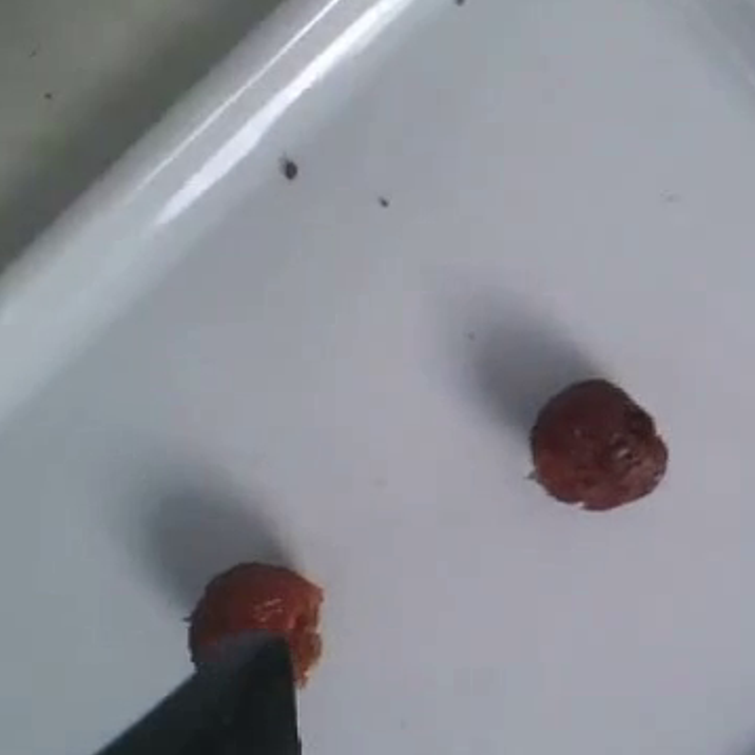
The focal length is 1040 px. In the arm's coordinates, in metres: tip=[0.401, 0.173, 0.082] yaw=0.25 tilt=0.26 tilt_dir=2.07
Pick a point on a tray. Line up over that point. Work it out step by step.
Tray: pixel (576, 165)
Going straight down, the gripper lands at: (564, 528)
Offset right in the picture ≈ 0.001 m
Offset up in the picture ≈ 0.075 m
Picture right, in the arm's axes = (cos(yaw), sin(yaw)) = (cos(0.25), sin(0.25)) = (0.969, 0.247)
Picture up, in the arm's axes = (-sin(yaw), cos(yaw)) = (-0.247, 0.969)
Move = offset right · picture right + offset up · picture up = 0.001 · (0.969, 0.247) + 0.075 · (-0.247, 0.969) = (-0.018, 0.073) m
New position = tip + move = (0.401, 0.173) + (-0.018, 0.073) = (0.383, 0.246) m
Distance to move = √((-0.018)² + 0.073²) = 0.075 m
Lined up already (within 0.02 m)? 0.075 ≥ 0.02, so no
